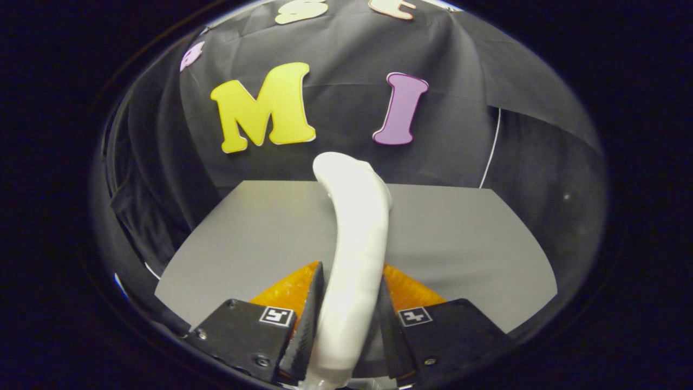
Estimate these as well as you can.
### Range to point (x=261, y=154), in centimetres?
About 55.1 cm.

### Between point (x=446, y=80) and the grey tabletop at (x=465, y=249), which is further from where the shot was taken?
Point (x=446, y=80) is the more distant one.

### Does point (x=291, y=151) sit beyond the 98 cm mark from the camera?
no

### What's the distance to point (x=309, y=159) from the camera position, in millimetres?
Approximately 589 mm.

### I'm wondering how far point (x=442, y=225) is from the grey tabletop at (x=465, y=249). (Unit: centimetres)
That's roughly 5.1 cm.

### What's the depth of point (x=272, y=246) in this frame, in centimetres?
17.2 cm from the camera.

